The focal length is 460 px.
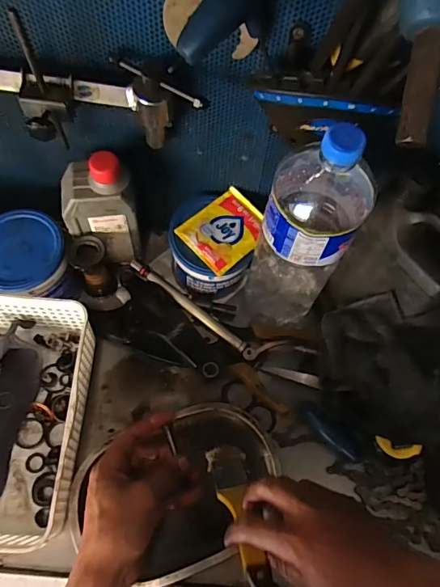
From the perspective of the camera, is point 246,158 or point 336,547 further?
point 246,158

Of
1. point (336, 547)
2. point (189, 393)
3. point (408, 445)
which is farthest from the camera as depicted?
point (189, 393)

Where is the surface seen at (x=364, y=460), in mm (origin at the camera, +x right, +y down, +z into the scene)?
(167, 193, 528)

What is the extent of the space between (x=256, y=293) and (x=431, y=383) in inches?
9.21

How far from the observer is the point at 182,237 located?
534mm

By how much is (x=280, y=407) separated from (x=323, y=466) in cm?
8.5

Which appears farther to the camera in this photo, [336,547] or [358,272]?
[358,272]

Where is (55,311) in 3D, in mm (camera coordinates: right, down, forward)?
(-190, 21, 528)

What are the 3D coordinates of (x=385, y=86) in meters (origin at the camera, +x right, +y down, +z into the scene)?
(0.127, -0.159, 0.351)

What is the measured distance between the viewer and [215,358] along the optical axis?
0.56 metres

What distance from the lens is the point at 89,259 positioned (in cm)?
52.0

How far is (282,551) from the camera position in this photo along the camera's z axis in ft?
1.23

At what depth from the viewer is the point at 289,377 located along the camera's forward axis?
1.866 ft

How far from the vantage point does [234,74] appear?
1.372ft

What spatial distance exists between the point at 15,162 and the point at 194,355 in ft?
1.03

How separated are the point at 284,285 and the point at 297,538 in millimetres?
310

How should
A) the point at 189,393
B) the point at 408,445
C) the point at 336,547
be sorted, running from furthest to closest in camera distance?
the point at 189,393 > the point at 408,445 > the point at 336,547

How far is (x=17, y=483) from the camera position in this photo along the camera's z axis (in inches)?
19.52

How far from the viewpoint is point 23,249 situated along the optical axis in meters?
0.52

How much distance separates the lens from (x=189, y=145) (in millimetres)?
499

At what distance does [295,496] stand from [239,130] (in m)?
0.36

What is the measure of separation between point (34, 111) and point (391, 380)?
1.438 ft

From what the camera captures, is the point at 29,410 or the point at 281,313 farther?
the point at 281,313
